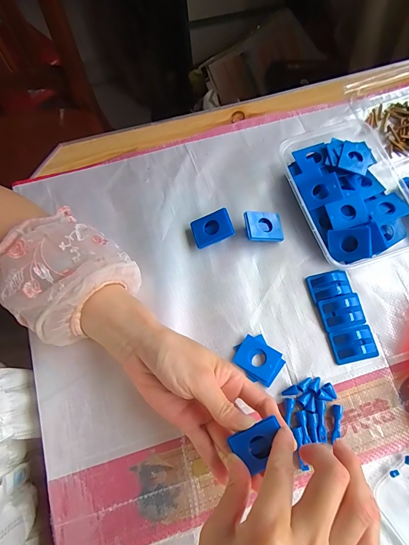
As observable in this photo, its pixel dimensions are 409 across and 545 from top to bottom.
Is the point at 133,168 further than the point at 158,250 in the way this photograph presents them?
Yes

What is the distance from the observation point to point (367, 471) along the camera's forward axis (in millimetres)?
284

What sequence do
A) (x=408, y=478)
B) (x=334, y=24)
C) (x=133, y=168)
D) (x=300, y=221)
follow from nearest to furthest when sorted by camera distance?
(x=408, y=478) < (x=300, y=221) < (x=133, y=168) < (x=334, y=24)

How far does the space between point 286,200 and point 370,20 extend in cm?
61.0

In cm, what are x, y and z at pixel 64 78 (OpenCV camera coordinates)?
(-38.6, -53.6, 96.8)

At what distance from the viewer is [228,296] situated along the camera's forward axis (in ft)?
1.145

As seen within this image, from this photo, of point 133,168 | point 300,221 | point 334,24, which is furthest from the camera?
point 334,24

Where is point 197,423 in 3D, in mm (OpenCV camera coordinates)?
(-6, 133, 278)

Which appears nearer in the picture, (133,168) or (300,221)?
(300,221)

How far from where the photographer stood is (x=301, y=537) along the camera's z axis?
17.0cm

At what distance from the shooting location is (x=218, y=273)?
36.0cm

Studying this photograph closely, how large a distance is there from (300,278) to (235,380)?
13.7 cm

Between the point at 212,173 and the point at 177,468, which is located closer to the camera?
the point at 177,468

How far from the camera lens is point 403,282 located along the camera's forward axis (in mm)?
345

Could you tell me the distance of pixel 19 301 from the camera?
287 mm

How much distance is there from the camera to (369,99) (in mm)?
431

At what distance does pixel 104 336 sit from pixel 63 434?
0.105m

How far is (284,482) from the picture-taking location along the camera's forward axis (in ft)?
0.643

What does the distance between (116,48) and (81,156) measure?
3.613ft

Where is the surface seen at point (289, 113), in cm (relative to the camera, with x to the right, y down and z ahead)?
(11.1, -20.7, 43.4)

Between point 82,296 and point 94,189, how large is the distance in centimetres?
18.0

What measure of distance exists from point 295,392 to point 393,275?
16.9 cm

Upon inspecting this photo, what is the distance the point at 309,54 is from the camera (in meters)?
1.059
